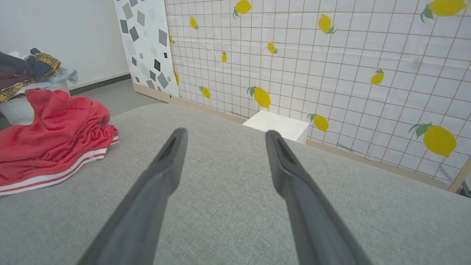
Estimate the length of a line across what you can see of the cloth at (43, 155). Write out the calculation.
True size ≈ 15.0 cm
Endpoints: (19, 192), (85, 96)
Size in the image = √((85 − 19)² + (192 − 96)²) = 116 px
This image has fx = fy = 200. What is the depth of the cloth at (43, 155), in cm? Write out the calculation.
Distance = focal length × true size / size in the image = 200 × 15.0 / 116 = 25.9 cm
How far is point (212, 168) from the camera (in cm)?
27.8
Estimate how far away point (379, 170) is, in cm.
27.6
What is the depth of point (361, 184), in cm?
24.5
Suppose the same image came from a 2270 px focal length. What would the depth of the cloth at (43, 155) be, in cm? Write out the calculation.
Distance = focal length × true size / size in the image = 2270 × 15.0 / 116 = 293.5 cm
